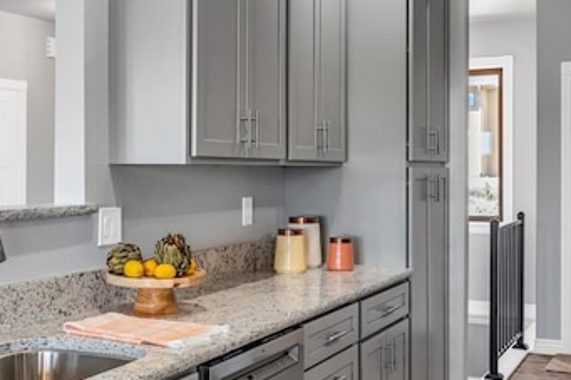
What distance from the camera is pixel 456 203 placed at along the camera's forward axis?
4412 millimetres

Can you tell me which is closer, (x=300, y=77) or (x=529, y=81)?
(x=300, y=77)

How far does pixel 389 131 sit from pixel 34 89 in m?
5.07

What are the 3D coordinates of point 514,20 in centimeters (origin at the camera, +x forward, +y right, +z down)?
(760, 210, -155)

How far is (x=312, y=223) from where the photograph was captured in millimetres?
3783

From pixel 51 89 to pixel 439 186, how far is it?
16.8ft

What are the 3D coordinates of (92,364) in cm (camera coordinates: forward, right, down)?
(211, -49, 45)

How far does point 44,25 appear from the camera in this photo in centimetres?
807

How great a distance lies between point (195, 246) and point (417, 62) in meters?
1.43

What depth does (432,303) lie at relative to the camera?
414cm

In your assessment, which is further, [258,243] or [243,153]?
[258,243]

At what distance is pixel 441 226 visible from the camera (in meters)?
4.27

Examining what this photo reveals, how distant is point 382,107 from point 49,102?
16.9 feet

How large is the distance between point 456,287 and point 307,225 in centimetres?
109

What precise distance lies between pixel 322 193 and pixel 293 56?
87 centimetres

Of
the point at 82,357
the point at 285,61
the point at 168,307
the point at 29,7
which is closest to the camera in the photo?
the point at 82,357

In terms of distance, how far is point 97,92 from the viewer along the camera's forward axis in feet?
8.60

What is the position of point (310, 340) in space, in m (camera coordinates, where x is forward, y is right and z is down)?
(2.77, 0.08, 0.50)

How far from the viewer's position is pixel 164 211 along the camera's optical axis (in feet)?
10.0

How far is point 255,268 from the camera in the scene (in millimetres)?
3722

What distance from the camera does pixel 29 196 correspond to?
25.6 ft

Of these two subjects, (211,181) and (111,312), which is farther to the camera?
(211,181)

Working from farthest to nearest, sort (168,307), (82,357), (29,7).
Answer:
(29,7) > (168,307) > (82,357)
